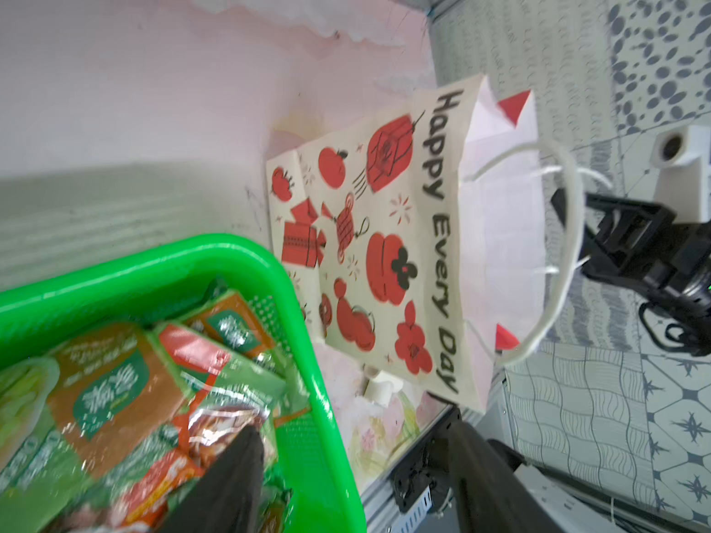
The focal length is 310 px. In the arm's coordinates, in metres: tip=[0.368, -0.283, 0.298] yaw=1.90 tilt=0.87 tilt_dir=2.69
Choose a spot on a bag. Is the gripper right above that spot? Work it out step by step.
Bag: pixel (409, 252)
Going straight down, the gripper lands at: (196, 354)
Error right in the picture ≈ 0.098 m
Error up in the picture ≈ 0.071 m
Picture right, in the arm's axes = (cos(yaw), sin(yaw)) = (cos(1.90), sin(1.90)) = (-0.323, 0.946)
Picture up, in the arm's axes = (-sin(yaw), cos(yaw)) = (-0.946, -0.323)
Move = error right · picture right + error up · picture up = 0.098 · (-0.323, 0.946) + 0.071 · (-0.946, -0.323) = (-0.099, 0.070) m
Target = tip + move = (0.368, -0.283) + (-0.099, 0.070) = (0.269, -0.213) m
Length of the move = √((-0.099)² + 0.070²) = 0.121 m
Lined up (within 0.02 m)? 0.121 ≥ 0.02, so no
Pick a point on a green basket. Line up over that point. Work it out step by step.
Green basket: pixel (4, 322)
Going straight down, the gripper lands at: (196, 354)
Error right in the picture ≈ -0.106 m
Error up in the picture ≈ 0.030 m
Picture right, in the arm's axes = (cos(yaw), sin(yaw)) = (cos(1.90), sin(1.90)) = (-0.323, 0.946)
Picture up, in the arm's axes = (-sin(yaw), cos(yaw)) = (-0.946, -0.323)
Move = error right · picture right + error up · picture up = -0.106 · (-0.323, 0.946) + 0.030 · (-0.946, -0.323) = (0.006, -0.110) m
Target = tip + move = (0.368, -0.283) + (0.006, -0.110) = (0.374, -0.393) m
Length of the move = √(0.006² + (-0.110)²) = 0.110 m
Lined up before the move (within 0.02 m)? 0.110 ≥ 0.02, so no
